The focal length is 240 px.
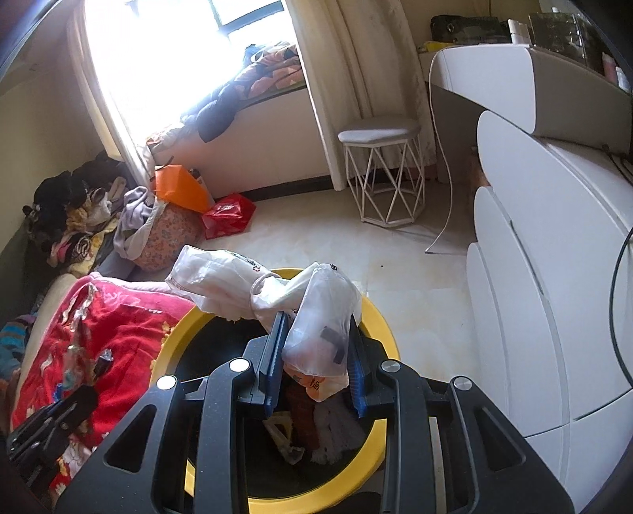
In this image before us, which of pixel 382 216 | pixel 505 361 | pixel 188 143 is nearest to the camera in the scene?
pixel 505 361

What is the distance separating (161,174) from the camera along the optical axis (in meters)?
1.23

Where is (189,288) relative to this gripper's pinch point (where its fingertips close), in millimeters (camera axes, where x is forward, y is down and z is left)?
(34, -15, 95)

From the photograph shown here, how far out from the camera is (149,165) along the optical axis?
1.47 m

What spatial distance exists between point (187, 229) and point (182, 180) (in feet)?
1.06

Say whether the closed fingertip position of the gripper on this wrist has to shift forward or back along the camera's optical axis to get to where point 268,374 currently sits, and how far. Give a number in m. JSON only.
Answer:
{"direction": "back", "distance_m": 0.054}

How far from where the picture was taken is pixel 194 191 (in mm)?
1402

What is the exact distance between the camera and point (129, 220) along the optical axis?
1.19m

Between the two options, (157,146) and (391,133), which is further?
(157,146)

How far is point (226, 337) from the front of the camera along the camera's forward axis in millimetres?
288

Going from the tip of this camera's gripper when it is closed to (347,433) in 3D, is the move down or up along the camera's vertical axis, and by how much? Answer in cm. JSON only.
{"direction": "down", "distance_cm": 21.5}

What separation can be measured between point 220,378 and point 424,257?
0.94 m

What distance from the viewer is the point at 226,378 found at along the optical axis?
0.07 m

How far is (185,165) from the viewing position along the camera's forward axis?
1490 mm

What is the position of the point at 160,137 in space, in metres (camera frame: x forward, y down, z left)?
(1.378, -0.916, 1.155)

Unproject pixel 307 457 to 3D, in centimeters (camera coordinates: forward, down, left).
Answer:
(30.5, 32.9, 1.3)

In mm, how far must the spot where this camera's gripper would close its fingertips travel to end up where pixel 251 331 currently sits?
200

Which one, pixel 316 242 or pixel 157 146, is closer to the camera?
pixel 316 242

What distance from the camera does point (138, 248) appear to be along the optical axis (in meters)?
1.22

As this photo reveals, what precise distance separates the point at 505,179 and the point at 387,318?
0.56m

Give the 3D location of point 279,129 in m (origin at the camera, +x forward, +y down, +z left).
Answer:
(1.225, -0.736, 0.198)

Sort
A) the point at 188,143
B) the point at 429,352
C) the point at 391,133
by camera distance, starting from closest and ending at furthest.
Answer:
the point at 429,352
the point at 391,133
the point at 188,143

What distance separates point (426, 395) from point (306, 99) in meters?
1.34

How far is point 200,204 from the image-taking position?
1.46 metres

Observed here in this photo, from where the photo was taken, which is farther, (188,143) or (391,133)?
(188,143)

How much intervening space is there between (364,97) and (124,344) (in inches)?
48.47

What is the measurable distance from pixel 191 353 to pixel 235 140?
1396mm
